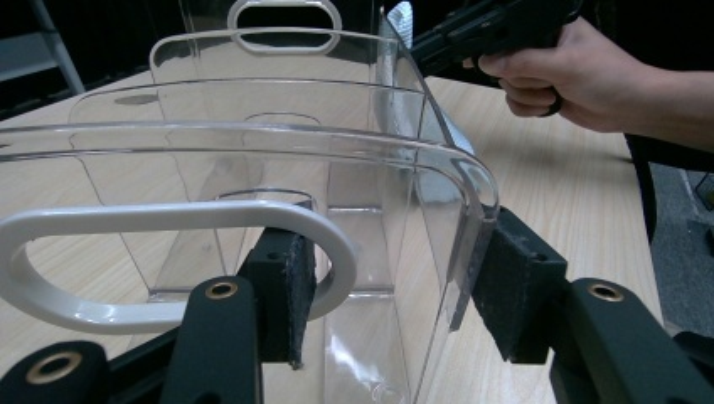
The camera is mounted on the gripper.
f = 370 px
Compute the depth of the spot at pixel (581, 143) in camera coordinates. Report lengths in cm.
37.3 centimeters
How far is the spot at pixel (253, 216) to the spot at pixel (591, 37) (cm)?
29.3 centimeters
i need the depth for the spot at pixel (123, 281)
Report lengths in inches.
8.9 inches
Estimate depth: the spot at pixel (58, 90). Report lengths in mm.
1957 millimeters
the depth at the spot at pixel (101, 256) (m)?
0.241 meters
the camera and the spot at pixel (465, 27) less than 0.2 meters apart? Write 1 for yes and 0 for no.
0
